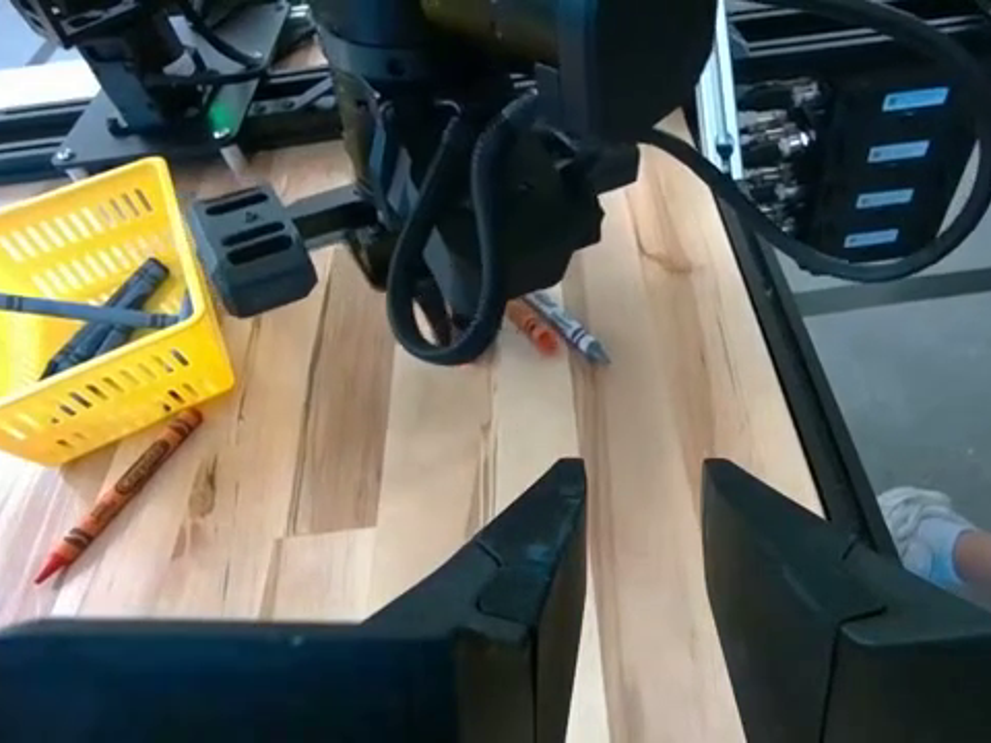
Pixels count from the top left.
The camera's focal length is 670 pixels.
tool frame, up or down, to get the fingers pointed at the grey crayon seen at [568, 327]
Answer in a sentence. For pointing at the grey crayon seen at [568, 327], the required vertical shift in the end effector's frame is down.
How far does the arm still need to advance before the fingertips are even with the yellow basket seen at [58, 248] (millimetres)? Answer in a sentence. Measured along the approach axis, the fingertips are short of the yellow basket seen at [58, 248] by 275 mm.
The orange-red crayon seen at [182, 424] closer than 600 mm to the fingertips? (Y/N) Y
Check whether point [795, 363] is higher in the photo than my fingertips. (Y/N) Y.
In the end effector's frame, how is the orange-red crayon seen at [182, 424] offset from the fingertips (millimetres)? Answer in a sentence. The TCP reaches the orange-red crayon seen at [182, 424] after a tool-frame translation of 205 mm left, 74 mm down and 193 mm forward.
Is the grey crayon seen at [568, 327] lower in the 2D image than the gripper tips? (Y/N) N.
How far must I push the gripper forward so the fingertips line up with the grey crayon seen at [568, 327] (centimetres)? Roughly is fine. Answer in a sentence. Along where the gripper points, the separation between its tips and the grey crayon seen at [568, 327] is 23 cm.
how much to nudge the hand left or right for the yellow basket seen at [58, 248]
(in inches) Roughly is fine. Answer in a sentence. The arm's lateral step to align the jaws with the yellow basket seen at [58, 248] is 12 in left.
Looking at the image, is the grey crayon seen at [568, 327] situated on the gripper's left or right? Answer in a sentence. To reach the grey crayon seen at [568, 327], the hand has to go left.
